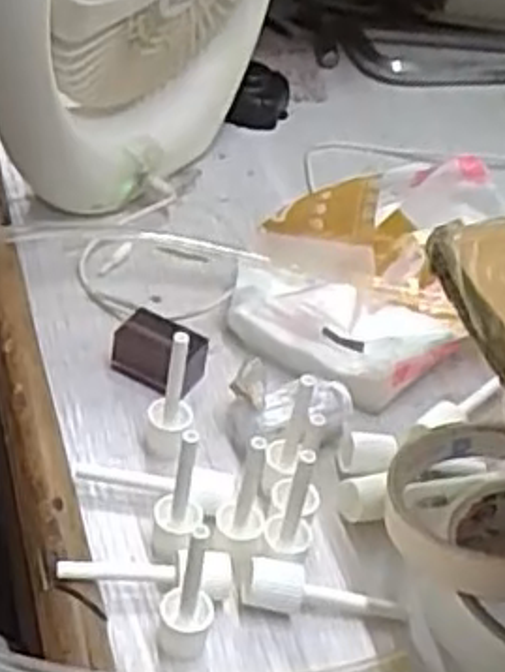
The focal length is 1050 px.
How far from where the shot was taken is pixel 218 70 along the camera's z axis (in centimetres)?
61.4

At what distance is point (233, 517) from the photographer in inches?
16.33

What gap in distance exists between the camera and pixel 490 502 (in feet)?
1.430

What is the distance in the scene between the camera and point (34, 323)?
1.668 feet

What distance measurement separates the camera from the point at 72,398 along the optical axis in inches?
18.40

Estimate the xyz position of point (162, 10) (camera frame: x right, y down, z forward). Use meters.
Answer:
(-0.045, -0.163, 0.522)

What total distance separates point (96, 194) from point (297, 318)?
0.151m

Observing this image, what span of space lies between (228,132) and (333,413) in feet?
0.836

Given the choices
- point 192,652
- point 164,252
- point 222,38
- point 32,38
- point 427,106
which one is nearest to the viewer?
point 192,652

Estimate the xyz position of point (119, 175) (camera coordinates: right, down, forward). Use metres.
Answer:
(-0.072, -0.087, 0.560)

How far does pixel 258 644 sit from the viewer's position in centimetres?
39.2

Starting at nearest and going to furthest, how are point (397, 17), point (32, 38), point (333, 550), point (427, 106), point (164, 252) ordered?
point (333, 550)
point (32, 38)
point (164, 252)
point (427, 106)
point (397, 17)

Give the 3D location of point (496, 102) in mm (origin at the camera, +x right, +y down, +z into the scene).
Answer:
(165, -160, 734)

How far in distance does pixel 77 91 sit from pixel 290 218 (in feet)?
0.415

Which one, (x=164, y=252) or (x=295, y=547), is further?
(x=164, y=252)

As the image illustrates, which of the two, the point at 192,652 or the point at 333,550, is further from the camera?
the point at 333,550

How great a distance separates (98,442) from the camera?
45.7cm

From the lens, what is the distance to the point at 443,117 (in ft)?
2.327

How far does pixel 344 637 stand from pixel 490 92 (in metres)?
0.460

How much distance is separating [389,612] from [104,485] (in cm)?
12.3

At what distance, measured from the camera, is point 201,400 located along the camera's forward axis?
0.486 m

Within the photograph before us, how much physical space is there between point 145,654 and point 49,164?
0.918 ft

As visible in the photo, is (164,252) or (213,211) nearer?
(164,252)
